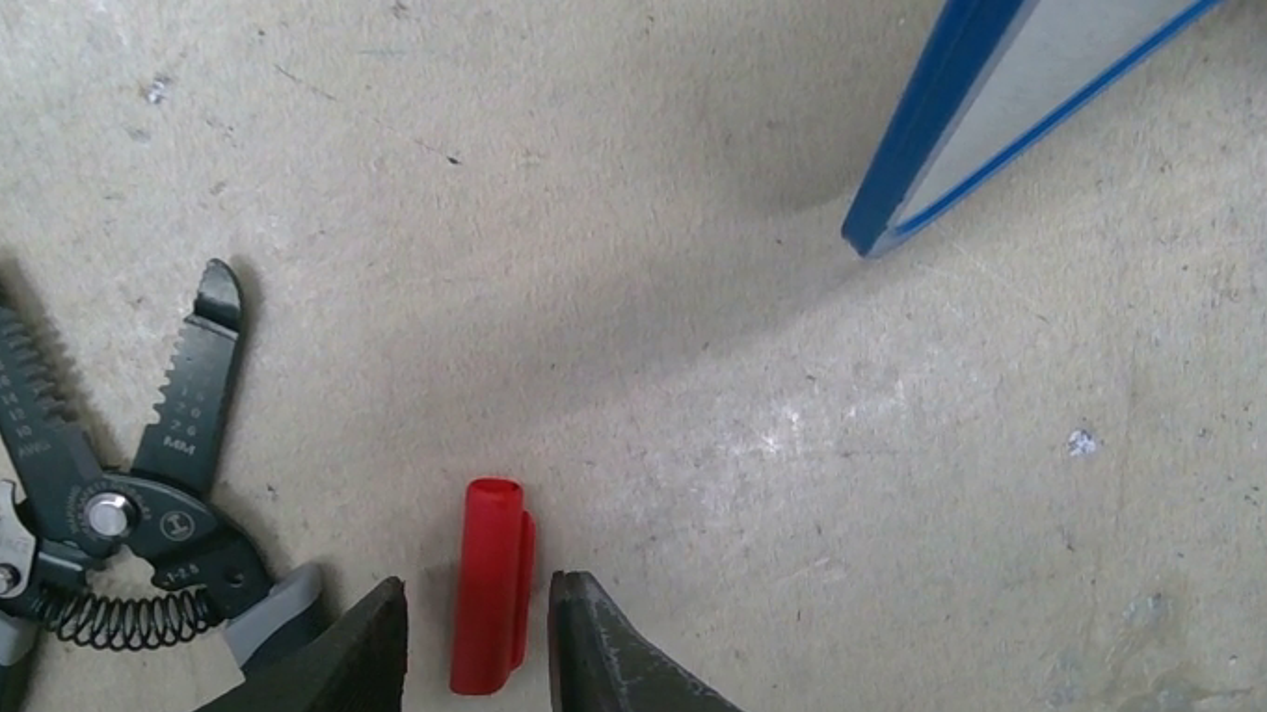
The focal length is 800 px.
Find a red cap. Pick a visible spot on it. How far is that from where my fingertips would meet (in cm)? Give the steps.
Where the fingertips would meet: pixel (490, 584), depth ≈ 14.8 cm
Red cap: pixel (495, 558), depth ≈ 15.0 cm
Ahead = object depth - fingertip depth = 15.0 - 14.8 = 0.2 cm
Right of the fingertips ≈ 0.1 cm
Down from the fingertips ≈ -0.5 cm
Total distance = sqrt(ahead^2 + right^2 + down^2) = sqrt(0.2^2 + 0.1^2 + (-0.5)^2) = 0.5 cm
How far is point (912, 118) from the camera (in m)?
0.08
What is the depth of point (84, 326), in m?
0.14
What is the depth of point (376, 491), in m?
0.15
